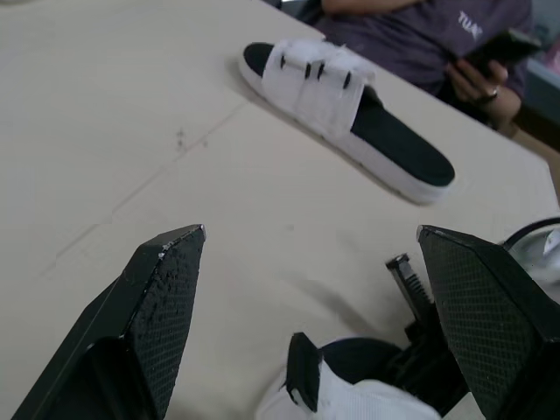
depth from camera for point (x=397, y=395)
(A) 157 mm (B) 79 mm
(A) 157 mm
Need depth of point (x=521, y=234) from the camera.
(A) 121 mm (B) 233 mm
(B) 233 mm
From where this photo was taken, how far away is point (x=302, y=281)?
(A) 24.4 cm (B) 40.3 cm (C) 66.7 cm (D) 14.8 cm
(A) 24.4 cm
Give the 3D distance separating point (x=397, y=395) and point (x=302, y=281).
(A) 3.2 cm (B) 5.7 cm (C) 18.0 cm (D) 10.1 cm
(D) 10.1 cm
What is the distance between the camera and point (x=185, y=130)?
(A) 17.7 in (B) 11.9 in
(B) 11.9 in
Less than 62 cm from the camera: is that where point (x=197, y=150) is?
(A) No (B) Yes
(B) Yes
